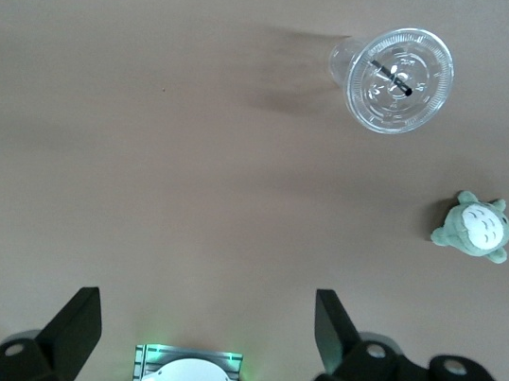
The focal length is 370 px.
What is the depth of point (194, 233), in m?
0.56
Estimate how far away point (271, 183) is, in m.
0.53
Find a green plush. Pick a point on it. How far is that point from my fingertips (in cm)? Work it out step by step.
Where the fingertips would meet: pixel (211, 298), depth ~ 16.4 cm
Green plush: pixel (476, 227), depth ~ 50.3 cm
Forward = object depth - fingertip depth = 50.3 - 16.4 = 33.9 cm
Right of the fingertips ~ 34.4 cm
Down from the fingertips ~ 2.7 cm
Total distance = sqrt(forward**2 + right**2 + down**2) = sqrt(33.9**2 + 34.4**2 + 2.7**2) = 48.4 cm
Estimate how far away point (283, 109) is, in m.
0.49
